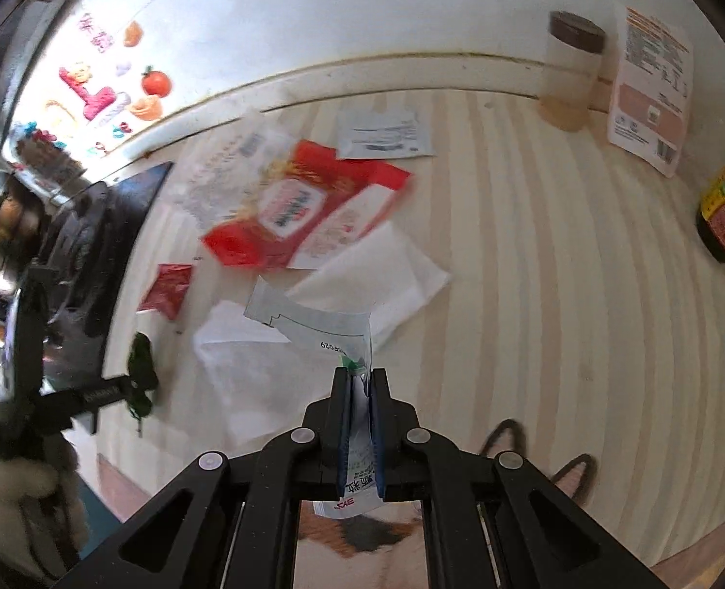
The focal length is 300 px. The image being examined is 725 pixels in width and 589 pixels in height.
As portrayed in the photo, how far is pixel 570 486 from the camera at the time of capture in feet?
0.47

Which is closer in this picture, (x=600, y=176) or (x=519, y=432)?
(x=519, y=432)

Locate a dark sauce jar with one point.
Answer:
[724, 209]

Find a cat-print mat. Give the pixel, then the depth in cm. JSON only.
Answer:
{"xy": [361, 538], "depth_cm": 16.9}

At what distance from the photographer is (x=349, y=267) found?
0.23 m

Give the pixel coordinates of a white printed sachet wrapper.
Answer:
(323, 324)

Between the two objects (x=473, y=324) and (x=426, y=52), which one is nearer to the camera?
(x=473, y=324)

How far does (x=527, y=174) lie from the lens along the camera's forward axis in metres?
0.23

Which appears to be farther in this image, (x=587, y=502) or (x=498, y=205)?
(x=498, y=205)

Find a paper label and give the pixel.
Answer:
(650, 87)

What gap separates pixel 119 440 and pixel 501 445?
39.7 centimetres

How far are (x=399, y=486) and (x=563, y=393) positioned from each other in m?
0.17

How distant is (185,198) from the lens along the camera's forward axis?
326mm

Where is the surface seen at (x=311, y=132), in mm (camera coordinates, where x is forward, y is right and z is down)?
(303, -56, -180)

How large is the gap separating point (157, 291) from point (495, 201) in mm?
350

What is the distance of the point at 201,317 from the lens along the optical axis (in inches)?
10.13

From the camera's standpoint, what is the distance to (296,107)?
33.0cm

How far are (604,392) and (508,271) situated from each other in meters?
0.12

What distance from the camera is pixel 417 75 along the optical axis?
11.24 inches

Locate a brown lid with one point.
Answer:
[577, 33]

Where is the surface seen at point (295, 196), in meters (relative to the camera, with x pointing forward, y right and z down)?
(0.270, -0.062, -0.092)

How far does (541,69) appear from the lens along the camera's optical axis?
0.747 ft
